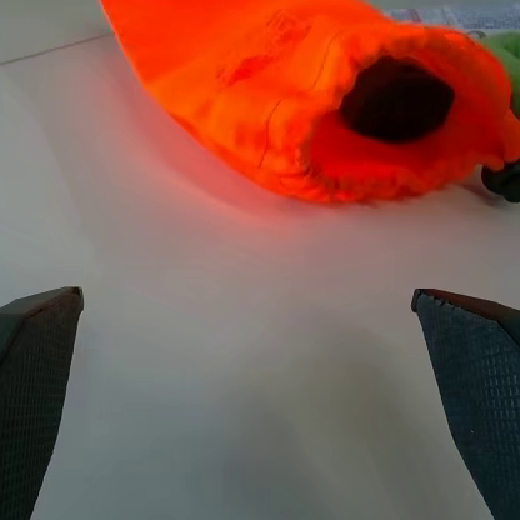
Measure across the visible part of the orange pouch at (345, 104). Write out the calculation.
True size ~ 17.7 cm
Opposite edges: (106, 16), (503, 163)
Size in pixels = sqrt((503 - 106)**2 + (163 - 16)**2) = 423 px
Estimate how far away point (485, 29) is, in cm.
27.4
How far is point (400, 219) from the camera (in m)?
0.191
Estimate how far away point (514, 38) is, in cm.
25.5
